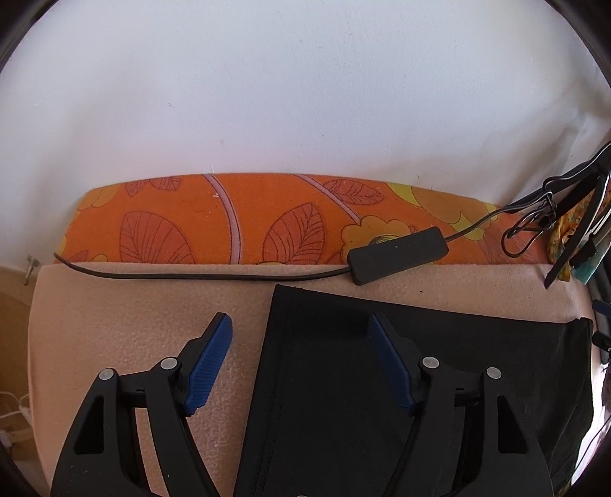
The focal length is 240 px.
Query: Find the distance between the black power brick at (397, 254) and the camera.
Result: 14.0 centimeters
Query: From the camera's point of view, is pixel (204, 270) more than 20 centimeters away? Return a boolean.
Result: false
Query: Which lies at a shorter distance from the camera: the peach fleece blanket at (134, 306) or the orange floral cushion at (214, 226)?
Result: the peach fleece blanket
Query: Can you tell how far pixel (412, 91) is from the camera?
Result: 12.6 centimeters
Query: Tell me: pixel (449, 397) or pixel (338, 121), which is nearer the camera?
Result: pixel (449, 397)
